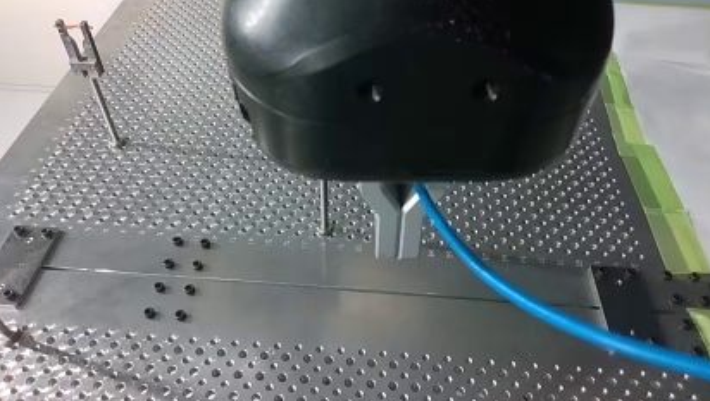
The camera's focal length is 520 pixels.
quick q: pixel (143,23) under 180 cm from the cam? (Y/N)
Y.
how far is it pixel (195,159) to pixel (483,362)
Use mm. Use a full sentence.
From pixel (195,159) to pixel (483,362) it is 421 mm.
